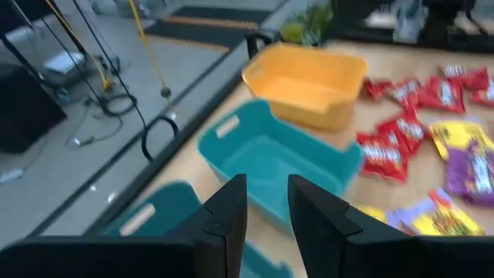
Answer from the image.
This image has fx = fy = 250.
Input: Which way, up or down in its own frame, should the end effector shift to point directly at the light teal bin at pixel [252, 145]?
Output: down
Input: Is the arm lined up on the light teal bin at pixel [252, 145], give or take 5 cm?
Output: no
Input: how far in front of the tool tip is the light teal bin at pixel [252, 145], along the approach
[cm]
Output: 31.5 cm
